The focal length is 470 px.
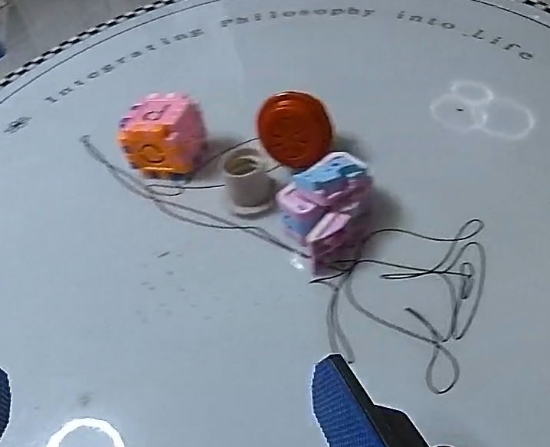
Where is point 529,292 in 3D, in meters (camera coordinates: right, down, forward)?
(0.118, 0.029, 0.191)

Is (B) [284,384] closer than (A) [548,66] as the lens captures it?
Yes

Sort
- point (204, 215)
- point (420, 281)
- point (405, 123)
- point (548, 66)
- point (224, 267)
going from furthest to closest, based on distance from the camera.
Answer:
point (548, 66), point (405, 123), point (204, 215), point (224, 267), point (420, 281)

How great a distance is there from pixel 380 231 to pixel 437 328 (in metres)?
0.058

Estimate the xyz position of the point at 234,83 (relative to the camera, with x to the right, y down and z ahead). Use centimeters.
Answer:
(-2.7, -10.3, 33.9)

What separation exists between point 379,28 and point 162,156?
0.751 feet

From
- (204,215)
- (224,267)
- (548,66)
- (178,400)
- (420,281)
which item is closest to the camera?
(178,400)

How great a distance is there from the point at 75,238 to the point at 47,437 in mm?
120

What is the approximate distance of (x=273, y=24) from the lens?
15.83 inches

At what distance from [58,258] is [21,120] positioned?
193 mm

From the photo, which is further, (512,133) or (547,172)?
(512,133)

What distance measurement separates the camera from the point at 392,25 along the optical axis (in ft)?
1.218

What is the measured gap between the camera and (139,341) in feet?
0.660

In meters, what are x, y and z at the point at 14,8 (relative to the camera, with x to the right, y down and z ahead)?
(-1.479, -1.334, 2.291)

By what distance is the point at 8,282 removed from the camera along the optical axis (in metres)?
0.236

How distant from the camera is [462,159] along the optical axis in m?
0.252

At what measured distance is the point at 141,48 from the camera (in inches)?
16.38

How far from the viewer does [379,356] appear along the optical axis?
0.599ft

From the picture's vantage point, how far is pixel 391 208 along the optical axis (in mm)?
235

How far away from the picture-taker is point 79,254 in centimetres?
24.3

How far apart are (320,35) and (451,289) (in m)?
0.256

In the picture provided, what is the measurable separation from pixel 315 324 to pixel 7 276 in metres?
0.177

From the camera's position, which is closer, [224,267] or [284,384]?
[284,384]
